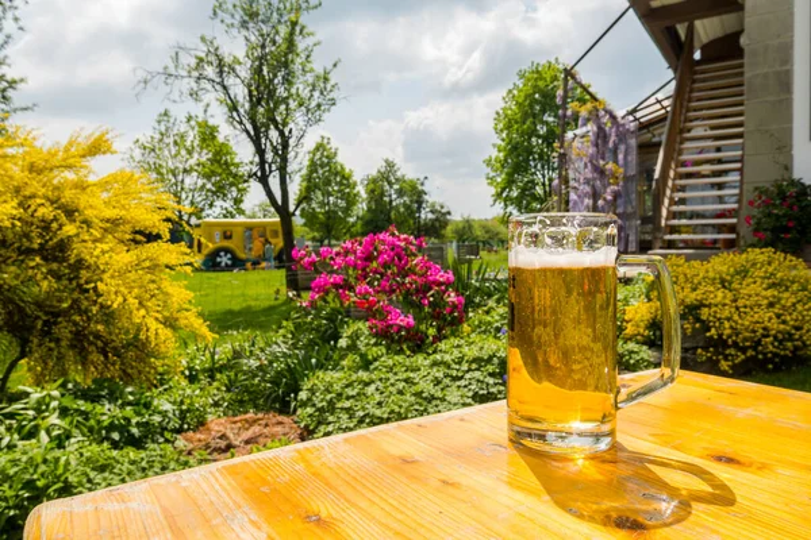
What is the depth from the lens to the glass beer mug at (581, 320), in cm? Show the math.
Edge pixels: (594, 213), (594, 452)
Actual span across the line of sight ~ 32.3 cm
Span in pixels = 452 - 213 = 239 px
Focal length ~ 580 px
Depth = focal length * actual span / span in pixels = 580 * 32.3 / 239 = 78.4 cm
